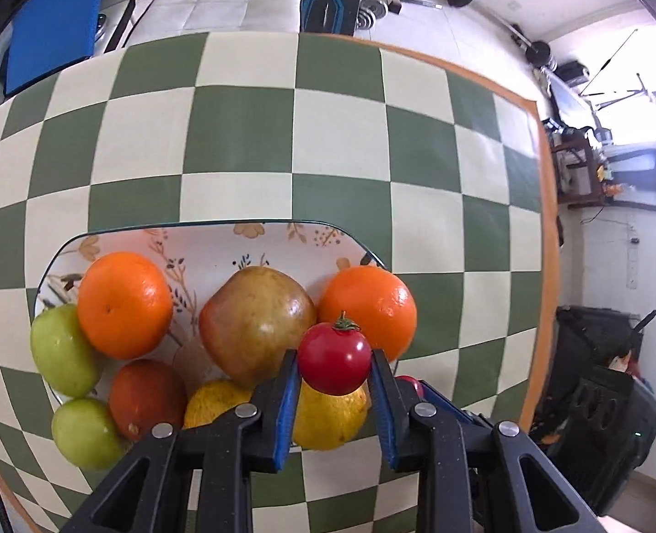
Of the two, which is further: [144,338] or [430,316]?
[430,316]

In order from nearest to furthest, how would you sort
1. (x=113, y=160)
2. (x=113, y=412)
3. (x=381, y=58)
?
1. (x=113, y=412)
2. (x=113, y=160)
3. (x=381, y=58)

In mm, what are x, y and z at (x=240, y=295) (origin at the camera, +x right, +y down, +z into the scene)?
(-43, 14, 131)

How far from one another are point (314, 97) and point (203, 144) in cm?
9.4

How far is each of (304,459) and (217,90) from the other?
12.38 inches

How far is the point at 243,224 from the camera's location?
0.528ft

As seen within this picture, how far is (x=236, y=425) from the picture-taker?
2.67 inches

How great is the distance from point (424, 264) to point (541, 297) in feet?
0.698

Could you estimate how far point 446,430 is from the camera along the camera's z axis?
6.3 cm

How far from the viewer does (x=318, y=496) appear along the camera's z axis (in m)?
0.211

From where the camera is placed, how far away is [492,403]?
0.273 meters

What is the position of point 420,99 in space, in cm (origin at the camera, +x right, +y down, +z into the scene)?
(8.8, -16.2, 22.6)

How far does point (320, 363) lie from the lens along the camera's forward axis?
10.7 centimetres

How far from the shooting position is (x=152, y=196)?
0.544 feet

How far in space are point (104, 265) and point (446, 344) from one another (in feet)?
0.905

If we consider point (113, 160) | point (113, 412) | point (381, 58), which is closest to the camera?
point (113, 412)

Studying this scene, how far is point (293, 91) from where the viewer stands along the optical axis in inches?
7.53

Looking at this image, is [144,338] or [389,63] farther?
[389,63]

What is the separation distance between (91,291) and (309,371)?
0.124 meters

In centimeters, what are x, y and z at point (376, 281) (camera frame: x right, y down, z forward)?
(2.7, 0.8, 15.5)

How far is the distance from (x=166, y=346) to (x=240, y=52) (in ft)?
0.775

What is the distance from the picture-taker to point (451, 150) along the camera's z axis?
0.778 ft

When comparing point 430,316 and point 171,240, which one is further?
point 430,316
